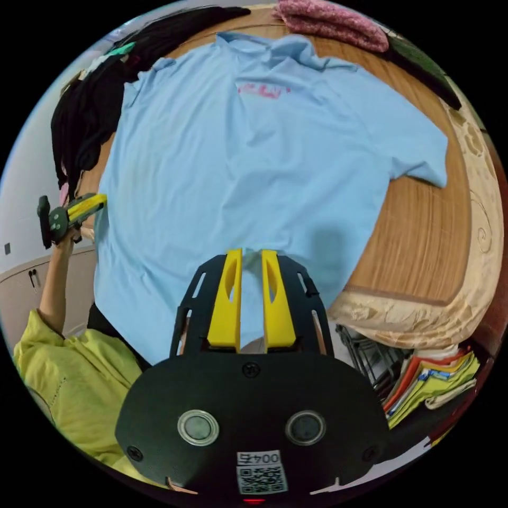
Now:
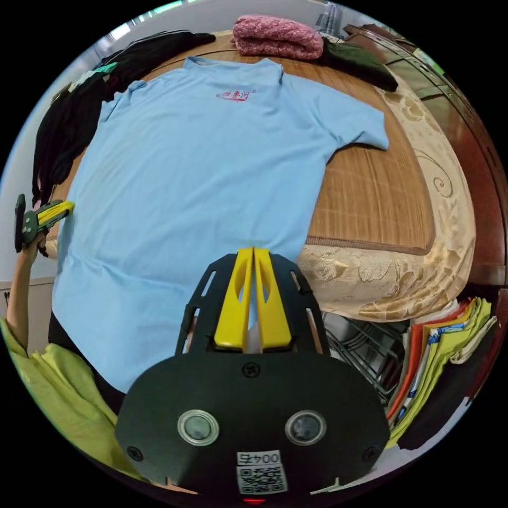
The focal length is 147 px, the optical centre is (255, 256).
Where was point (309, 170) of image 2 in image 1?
[374, 220]
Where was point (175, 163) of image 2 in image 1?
[232, 184]
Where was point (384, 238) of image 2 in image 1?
[416, 291]
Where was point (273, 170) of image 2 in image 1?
[341, 215]
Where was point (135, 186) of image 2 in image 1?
[185, 201]
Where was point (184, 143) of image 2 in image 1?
[242, 156]
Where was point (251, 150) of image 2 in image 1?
[321, 185]
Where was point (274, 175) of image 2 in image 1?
[341, 222]
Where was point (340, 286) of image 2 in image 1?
[367, 323]
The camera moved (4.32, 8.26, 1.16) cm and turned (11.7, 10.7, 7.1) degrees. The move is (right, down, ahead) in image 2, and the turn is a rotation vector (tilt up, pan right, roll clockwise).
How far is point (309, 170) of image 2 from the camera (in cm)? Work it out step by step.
Match in image 1: (374, 220)
Lens distortion: too large to triangulate
Estimated depth ≈ 16.3 cm
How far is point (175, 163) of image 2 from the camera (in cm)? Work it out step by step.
Match in image 1: (232, 184)
Lens distortion: too large to triangulate
Estimated depth ≈ 16.7 cm
